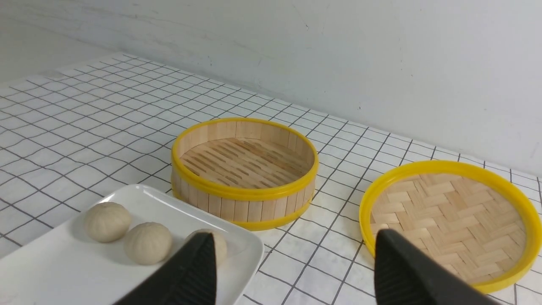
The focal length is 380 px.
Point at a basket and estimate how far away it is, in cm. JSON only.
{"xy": [237, 203], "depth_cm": 49.7}
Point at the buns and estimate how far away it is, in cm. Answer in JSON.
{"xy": [107, 220], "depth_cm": 46.0}
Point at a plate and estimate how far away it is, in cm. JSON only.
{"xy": [63, 271], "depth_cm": 42.8}
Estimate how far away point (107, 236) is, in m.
0.46
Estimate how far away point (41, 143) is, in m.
0.66
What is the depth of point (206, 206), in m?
0.51
